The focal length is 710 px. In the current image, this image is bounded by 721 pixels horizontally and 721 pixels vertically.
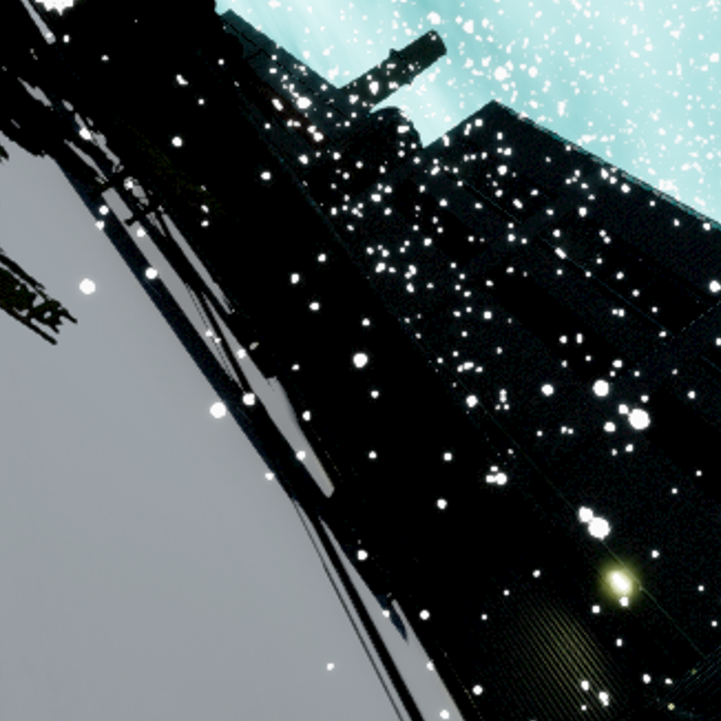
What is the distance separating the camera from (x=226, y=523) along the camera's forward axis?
1008 centimetres

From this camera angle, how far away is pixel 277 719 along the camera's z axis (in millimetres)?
7375

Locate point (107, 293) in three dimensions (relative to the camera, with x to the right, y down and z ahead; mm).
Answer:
(-4367, -1203, 12442)

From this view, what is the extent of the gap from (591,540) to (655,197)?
13.1 m

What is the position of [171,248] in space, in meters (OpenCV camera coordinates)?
(-6.25, -3.78, 23.72)

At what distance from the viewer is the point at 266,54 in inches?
1857

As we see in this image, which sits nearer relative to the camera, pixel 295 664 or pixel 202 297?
pixel 295 664

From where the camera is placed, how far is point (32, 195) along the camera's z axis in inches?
479

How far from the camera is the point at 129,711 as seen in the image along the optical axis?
5.19 metres

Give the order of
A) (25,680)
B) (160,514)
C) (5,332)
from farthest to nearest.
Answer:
(160,514) → (5,332) → (25,680)

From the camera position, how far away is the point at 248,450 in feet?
47.8

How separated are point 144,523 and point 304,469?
9.88 meters

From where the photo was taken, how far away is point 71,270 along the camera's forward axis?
1133cm

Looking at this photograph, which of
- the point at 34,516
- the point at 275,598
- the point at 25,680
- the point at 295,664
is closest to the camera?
the point at 25,680

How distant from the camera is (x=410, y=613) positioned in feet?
64.4

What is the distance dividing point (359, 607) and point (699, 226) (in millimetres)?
17780

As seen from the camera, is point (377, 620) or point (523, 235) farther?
point (523, 235)

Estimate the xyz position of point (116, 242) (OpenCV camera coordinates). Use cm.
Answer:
(-551, -272, 1619)

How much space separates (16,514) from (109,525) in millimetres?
1323

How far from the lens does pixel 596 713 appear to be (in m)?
16.8

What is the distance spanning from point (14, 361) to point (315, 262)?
8883 mm

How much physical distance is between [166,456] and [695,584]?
13.8 m

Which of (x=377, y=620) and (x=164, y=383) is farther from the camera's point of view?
(x=377, y=620)
